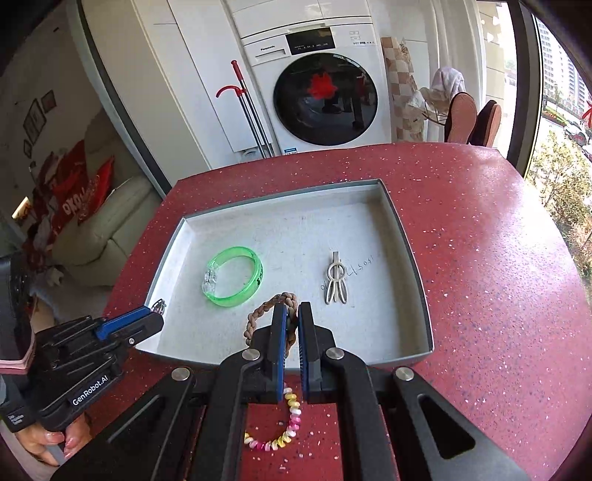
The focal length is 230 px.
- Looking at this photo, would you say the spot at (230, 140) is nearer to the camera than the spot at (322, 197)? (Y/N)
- N
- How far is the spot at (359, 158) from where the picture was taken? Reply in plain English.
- The distance between the lens and the spot at (359, 158) is 35.8 cm.
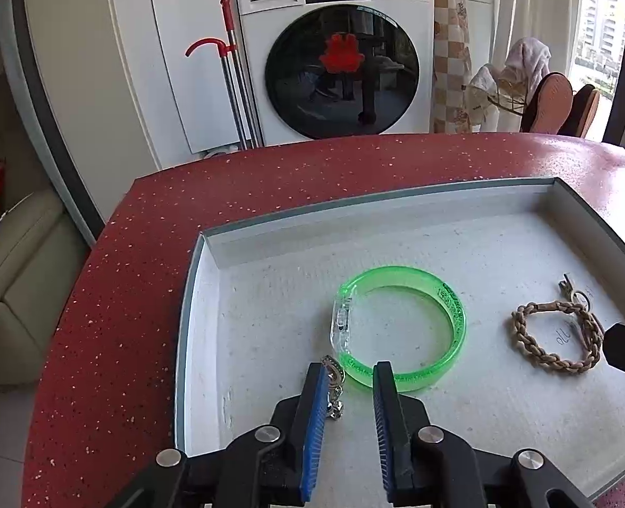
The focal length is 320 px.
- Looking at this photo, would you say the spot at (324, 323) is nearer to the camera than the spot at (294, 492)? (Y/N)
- N
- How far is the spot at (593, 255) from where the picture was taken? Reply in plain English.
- The distance between the lens and the spot at (593, 255) is 18.1 cm.
